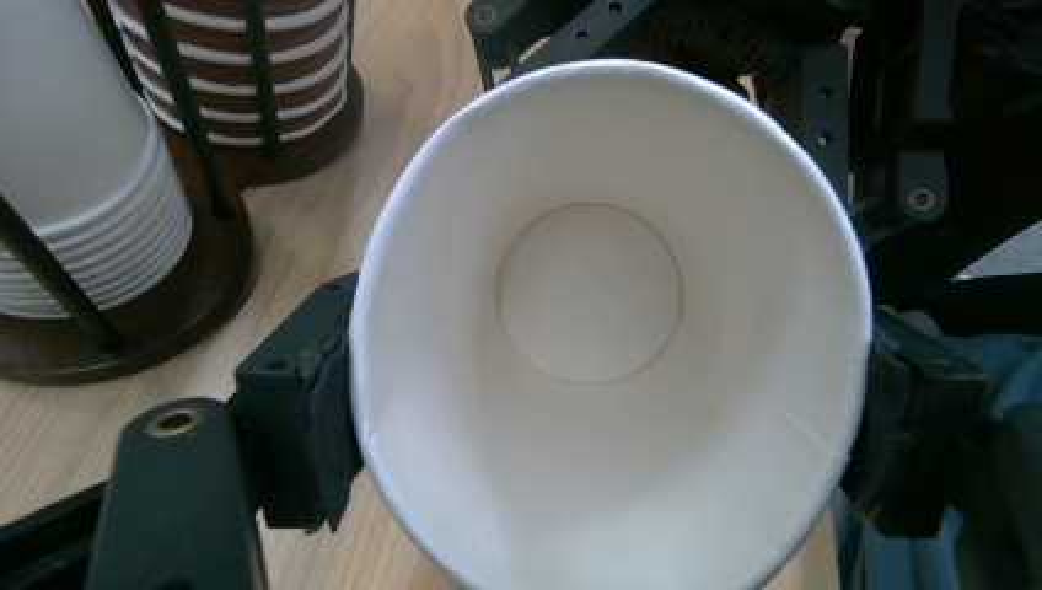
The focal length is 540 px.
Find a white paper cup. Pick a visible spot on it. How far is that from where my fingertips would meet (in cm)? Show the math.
Where the fingertips would meet: at (566, 330), depth: about 11.4 cm
White paper cup: at (610, 320), depth: about 12.7 cm
Ahead = object depth - fingertip depth = 12.7 - 11.4 = 1.3 cm
Right of the fingertips: about 1.2 cm
Down from the fingertips: about -0.1 cm
Straight-line distance = sqrt(ahead^2 + right^2 + down^2) = sqrt(1.3^2 + 1.2^2 + (-0.1)^2) = 1.8 cm
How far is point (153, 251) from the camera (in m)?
0.185
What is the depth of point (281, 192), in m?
0.243
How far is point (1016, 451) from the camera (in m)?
0.055
